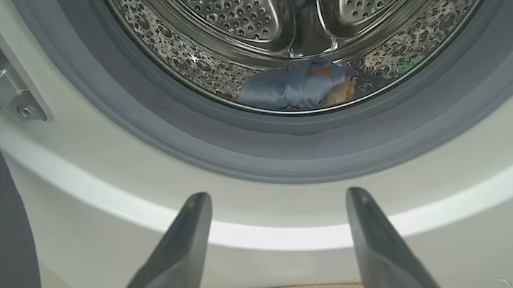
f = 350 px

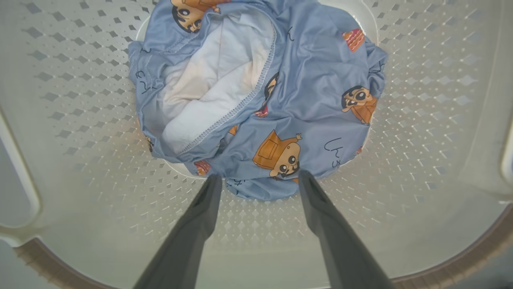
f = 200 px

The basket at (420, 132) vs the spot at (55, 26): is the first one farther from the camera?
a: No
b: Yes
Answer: b: Yes
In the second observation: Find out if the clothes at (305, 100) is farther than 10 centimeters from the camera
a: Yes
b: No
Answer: a: Yes
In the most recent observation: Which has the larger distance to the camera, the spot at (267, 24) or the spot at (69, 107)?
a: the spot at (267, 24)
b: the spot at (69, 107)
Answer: a: the spot at (267, 24)
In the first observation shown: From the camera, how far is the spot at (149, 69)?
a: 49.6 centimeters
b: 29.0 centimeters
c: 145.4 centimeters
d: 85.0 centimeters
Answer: b: 29.0 centimeters
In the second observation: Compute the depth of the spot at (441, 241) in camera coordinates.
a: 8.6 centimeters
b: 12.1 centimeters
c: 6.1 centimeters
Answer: b: 12.1 centimeters
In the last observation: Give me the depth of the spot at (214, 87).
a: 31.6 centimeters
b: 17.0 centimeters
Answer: b: 17.0 centimeters
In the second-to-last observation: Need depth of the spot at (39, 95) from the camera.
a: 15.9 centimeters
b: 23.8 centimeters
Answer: b: 23.8 centimeters
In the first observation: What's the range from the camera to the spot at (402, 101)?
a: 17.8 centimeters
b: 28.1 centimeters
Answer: b: 28.1 centimeters
